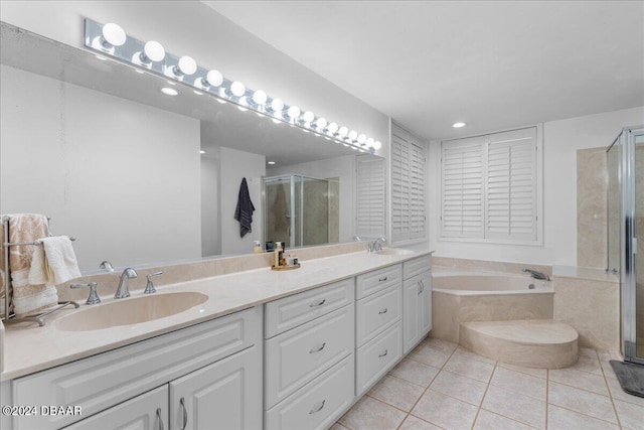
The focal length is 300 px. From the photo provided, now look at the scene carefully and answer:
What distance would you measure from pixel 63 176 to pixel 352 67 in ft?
6.18

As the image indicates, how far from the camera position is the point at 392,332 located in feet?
7.25

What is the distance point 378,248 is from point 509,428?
1.65m

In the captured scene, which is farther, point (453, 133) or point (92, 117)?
point (453, 133)

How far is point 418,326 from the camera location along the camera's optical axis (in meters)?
2.64

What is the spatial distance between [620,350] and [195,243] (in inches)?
138

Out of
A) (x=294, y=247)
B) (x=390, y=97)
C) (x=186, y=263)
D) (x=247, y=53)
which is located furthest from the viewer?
(x=390, y=97)

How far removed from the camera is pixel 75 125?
1.20m

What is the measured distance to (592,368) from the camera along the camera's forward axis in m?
2.34

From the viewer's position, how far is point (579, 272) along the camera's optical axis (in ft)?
9.62

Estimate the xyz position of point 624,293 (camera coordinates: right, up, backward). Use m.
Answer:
(2.49, -0.65, -2.44)

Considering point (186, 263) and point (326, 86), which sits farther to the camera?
point (326, 86)

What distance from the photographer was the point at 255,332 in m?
1.22

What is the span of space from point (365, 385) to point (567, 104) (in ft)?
10.3

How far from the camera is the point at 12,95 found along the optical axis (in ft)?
3.48

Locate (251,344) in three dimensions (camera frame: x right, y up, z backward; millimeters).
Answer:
(-287, -525, -1199)

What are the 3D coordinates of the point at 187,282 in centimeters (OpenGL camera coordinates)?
(-69, -35, -153)

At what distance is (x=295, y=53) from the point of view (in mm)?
2031

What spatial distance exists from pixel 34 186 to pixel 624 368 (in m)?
3.84

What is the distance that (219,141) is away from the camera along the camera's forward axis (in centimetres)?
173

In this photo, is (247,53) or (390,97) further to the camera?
(390,97)

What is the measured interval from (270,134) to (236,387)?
1.52 metres

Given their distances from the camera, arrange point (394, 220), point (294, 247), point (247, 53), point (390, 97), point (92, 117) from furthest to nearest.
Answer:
point (394, 220) → point (390, 97) → point (294, 247) → point (247, 53) → point (92, 117)
